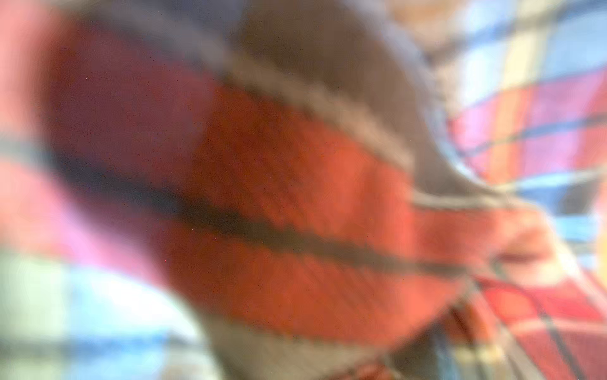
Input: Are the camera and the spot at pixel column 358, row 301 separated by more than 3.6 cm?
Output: Yes.
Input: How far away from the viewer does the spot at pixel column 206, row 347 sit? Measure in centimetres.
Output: ~8.4 cm.
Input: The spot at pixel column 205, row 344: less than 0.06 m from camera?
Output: No.
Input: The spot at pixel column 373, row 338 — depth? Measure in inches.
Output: ~3.4 in.
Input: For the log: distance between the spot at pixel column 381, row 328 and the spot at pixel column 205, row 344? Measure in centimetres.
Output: ~7.2 cm.
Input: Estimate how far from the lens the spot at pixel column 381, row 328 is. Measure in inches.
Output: ~3.5 in.
